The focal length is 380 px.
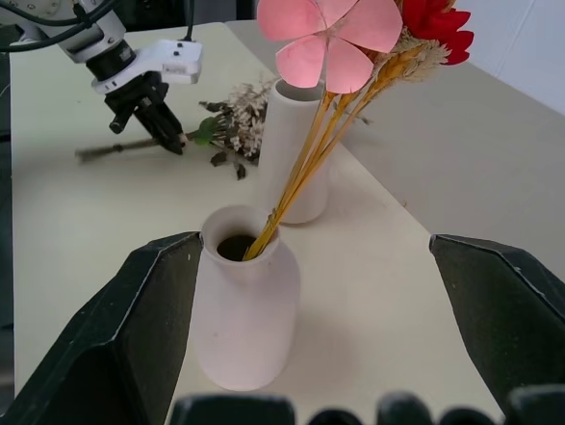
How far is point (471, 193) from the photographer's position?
47.8 cm

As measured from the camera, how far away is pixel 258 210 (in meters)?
0.224

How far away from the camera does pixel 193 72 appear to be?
41.1 cm

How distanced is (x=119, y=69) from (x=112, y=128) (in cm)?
6.7

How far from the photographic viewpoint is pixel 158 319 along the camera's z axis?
0.233ft

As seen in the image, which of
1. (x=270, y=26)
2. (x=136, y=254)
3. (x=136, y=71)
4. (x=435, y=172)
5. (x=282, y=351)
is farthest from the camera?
(x=435, y=172)

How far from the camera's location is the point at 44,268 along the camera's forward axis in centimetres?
35.1

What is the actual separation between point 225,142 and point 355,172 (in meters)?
0.170

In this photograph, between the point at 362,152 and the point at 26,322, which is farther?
the point at 362,152

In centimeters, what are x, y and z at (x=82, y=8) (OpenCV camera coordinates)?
(-18.5, -18.9, 34.5)

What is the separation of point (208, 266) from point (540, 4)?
2.231 ft

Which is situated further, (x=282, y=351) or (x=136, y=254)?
(x=282, y=351)

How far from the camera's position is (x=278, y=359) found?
267mm

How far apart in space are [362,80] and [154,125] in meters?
0.358

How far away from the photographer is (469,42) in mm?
139

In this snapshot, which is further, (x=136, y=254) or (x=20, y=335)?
(x=20, y=335)

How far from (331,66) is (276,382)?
0.236m

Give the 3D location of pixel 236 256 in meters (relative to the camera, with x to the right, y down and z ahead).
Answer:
(-0.028, 0.027, 0.233)

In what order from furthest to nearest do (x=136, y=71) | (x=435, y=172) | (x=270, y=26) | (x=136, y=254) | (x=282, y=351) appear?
(x=435, y=172) > (x=136, y=71) > (x=282, y=351) > (x=270, y=26) > (x=136, y=254)

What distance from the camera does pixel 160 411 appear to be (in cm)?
6.9

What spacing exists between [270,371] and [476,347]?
0.210 meters

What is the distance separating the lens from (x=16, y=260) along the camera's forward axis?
1.158 feet

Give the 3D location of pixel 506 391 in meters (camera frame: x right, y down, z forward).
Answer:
(0.043, 0.035, 0.073)
